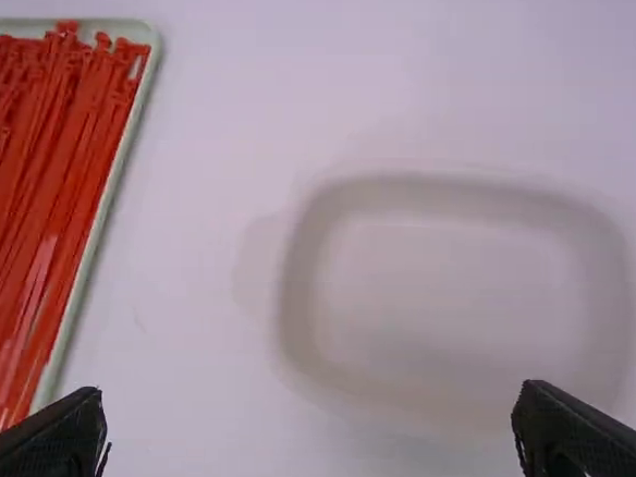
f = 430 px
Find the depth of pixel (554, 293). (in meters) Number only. 0.252
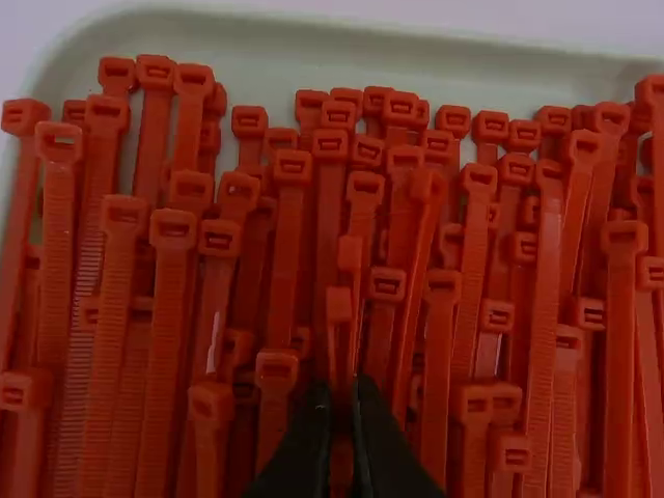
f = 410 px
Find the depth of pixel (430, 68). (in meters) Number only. 0.117
